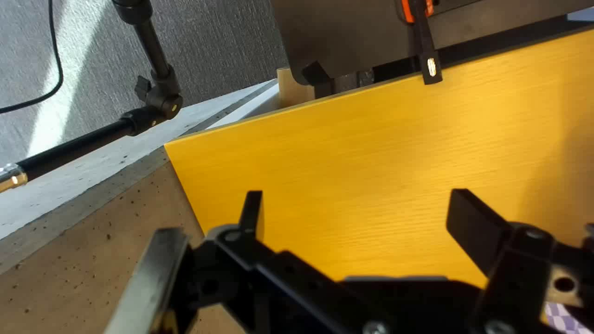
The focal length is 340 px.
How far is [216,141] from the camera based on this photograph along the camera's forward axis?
523mm

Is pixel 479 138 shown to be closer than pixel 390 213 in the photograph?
Yes

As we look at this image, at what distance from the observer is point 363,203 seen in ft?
1.627

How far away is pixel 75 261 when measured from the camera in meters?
0.392

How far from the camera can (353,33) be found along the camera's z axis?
412 millimetres

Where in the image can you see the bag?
(564,317)

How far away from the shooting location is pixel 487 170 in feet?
1.427

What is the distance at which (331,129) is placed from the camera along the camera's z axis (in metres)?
0.468

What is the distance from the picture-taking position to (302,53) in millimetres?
435

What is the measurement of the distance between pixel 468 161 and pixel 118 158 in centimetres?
55.2

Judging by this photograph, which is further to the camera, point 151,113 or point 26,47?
point 26,47

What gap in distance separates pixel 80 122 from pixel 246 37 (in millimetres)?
932

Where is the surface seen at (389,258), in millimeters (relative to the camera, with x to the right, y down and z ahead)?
(141, 140, 520)

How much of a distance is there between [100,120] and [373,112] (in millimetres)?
1490

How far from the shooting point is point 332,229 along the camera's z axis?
52.7cm

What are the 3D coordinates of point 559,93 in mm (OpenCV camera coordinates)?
(294, -82, 382)

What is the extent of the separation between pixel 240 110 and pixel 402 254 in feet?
1.567

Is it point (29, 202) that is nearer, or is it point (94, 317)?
point (94, 317)
